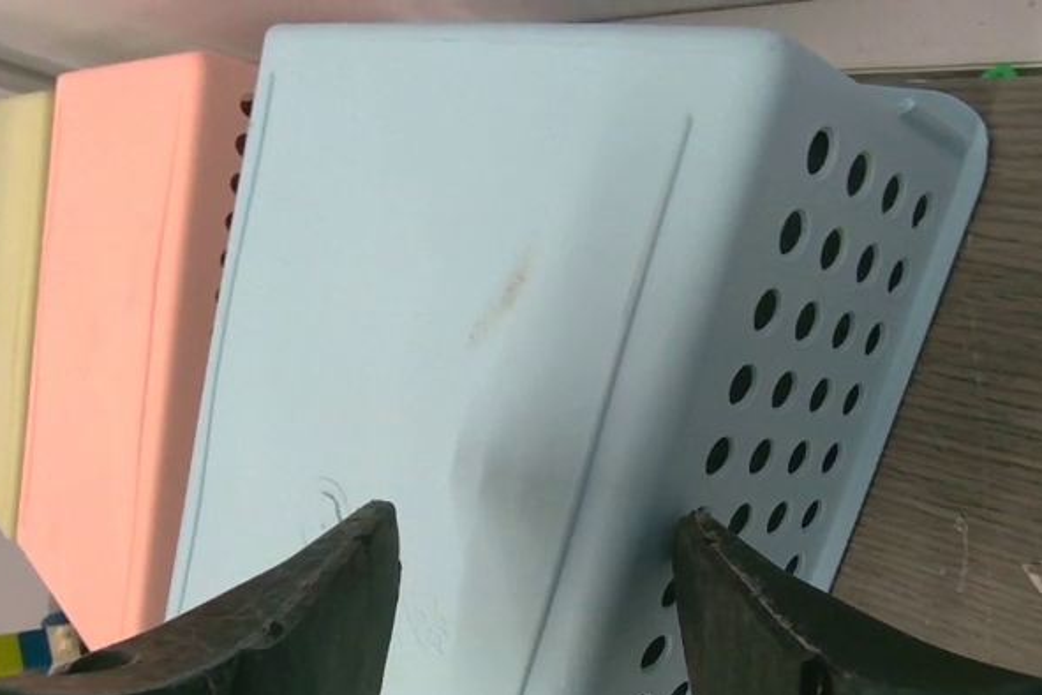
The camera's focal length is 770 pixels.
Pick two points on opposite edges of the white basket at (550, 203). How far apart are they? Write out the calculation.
Physical size ≈ 19.1 cm
Edge pixels: (209, 377), (864, 490)
Size in pixels = √((864 − 209)² + (490 − 377)²) = 665 px
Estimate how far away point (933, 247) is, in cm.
17.3
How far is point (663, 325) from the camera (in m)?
0.129
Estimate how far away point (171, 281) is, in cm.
29.0
